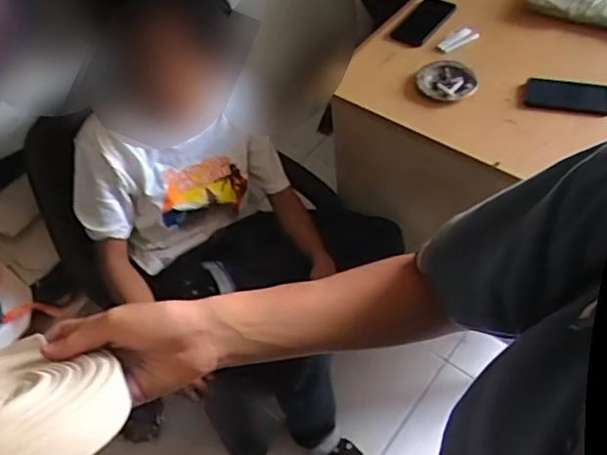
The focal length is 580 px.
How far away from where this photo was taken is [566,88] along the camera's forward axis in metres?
1.092

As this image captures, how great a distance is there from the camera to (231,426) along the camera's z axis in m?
1.400

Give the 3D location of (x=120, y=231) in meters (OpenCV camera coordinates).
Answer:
(-0.384, 0.009, 1.210)

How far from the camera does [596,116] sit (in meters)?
1.040

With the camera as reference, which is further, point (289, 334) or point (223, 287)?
point (223, 287)

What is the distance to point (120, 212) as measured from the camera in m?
1.190

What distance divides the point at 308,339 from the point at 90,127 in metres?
0.823

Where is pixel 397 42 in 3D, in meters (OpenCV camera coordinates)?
(0.205, -0.404, 1.255)

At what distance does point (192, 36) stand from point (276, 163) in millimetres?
373

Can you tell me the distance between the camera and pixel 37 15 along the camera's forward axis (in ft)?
3.457

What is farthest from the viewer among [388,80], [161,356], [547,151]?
[388,80]

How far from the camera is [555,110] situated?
3.457 ft

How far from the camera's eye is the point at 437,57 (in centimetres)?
119.4

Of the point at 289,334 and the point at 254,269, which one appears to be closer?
the point at 289,334

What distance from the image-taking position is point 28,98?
1163 mm

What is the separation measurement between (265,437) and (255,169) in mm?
668

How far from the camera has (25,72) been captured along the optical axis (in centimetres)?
111.9

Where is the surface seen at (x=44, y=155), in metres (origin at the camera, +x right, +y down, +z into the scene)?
(-0.516, -0.143, 1.147)

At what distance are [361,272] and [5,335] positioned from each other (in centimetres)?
107.2

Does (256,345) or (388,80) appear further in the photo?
(388,80)

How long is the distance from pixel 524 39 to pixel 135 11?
78.0 centimetres

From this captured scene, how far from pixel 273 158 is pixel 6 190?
618 mm

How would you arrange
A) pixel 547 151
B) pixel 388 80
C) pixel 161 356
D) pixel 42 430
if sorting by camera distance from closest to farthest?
pixel 42 430, pixel 161 356, pixel 547 151, pixel 388 80
